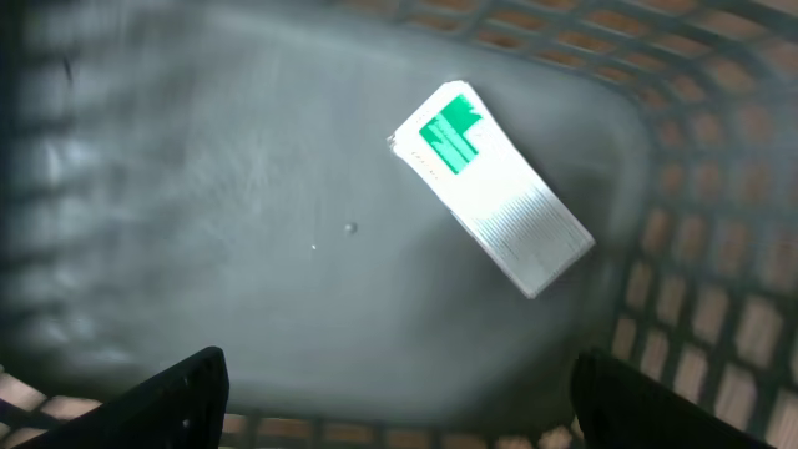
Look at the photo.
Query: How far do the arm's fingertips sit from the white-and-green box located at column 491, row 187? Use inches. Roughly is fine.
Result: 6
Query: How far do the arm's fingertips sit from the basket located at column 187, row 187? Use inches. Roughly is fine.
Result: 7
